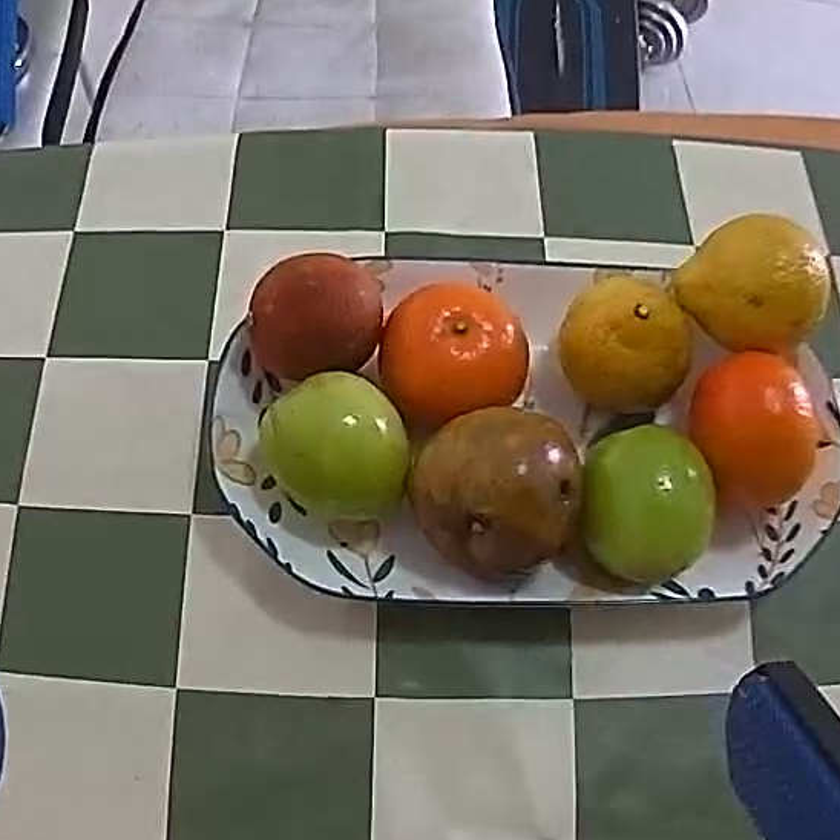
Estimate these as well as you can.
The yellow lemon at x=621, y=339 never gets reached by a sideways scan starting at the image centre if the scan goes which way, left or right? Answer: left
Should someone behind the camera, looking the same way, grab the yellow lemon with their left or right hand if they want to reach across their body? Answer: left
